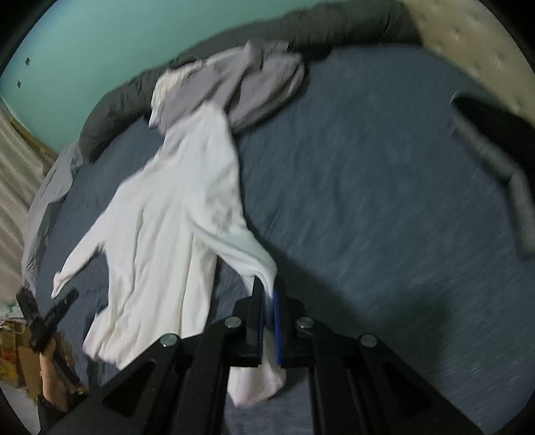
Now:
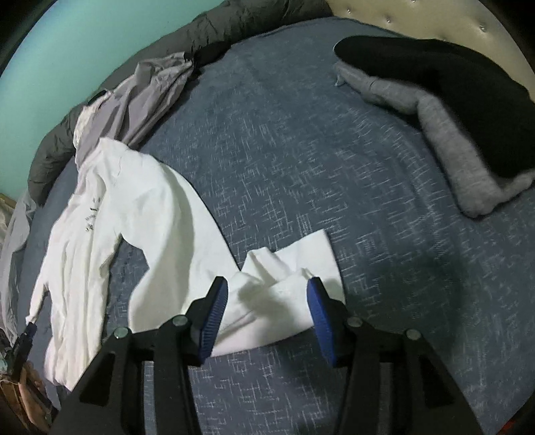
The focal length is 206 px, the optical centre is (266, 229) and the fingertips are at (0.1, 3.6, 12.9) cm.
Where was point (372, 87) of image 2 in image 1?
[482, 151]
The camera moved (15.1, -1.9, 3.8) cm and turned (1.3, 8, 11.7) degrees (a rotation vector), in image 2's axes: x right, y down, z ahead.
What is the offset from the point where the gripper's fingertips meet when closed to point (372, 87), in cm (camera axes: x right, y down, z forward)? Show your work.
In image 1: (482, 151)
Lens distortion: too large to triangulate
Estimated depth ≈ 16.6 cm
Right of the camera ≈ 11.8 cm
Down from the camera ≈ -15.9 cm
Offset = (right, down, depth) - fingertips = (11.8, -15.9, 16.6) - (0.1, 3.6, 12.9) = (11.7, -19.5, 3.7) cm
Between the fingers? no
